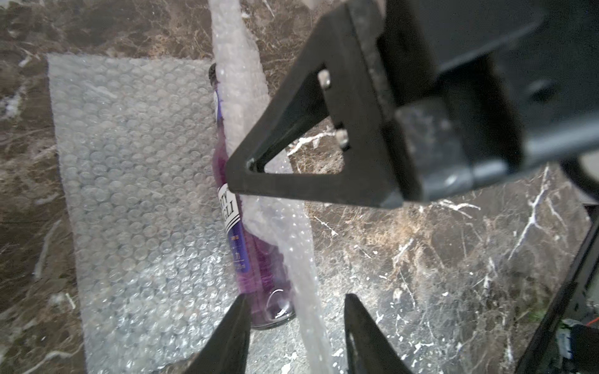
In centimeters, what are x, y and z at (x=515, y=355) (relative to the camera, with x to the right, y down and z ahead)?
(30.5, 22.0, 29.0)

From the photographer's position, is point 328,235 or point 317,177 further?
point 328,235

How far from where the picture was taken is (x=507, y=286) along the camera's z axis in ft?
1.01

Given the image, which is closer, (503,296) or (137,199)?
(137,199)

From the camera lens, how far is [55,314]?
15.5 centimetres

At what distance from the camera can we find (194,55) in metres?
0.22

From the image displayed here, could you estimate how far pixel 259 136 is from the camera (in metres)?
0.10

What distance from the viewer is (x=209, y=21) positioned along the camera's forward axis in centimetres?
23.5

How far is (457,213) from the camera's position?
0.30 metres

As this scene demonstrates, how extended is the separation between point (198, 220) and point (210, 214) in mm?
12

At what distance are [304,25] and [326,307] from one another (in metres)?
0.33

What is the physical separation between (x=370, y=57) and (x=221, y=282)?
19.8 cm

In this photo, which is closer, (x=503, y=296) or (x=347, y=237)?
(x=347, y=237)

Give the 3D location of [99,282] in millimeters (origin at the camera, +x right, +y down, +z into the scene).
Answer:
(-157, 71, 166)

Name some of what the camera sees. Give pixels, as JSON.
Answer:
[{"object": "raised strip", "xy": [240, 81]}, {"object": "purple wine bottle", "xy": [241, 245]}]

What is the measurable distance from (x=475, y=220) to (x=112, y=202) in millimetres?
447

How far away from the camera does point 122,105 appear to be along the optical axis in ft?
0.63

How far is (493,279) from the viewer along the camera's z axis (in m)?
0.30
